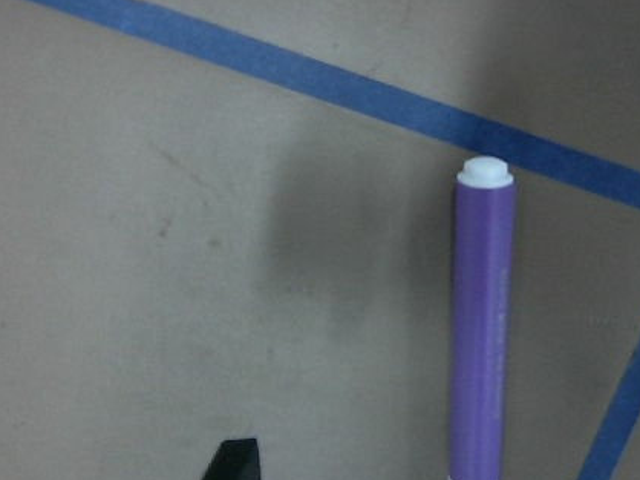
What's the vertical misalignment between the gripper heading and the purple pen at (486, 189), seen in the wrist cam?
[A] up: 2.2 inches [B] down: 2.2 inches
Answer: [A]
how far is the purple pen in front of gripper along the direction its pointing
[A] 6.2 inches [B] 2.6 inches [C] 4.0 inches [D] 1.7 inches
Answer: [D]
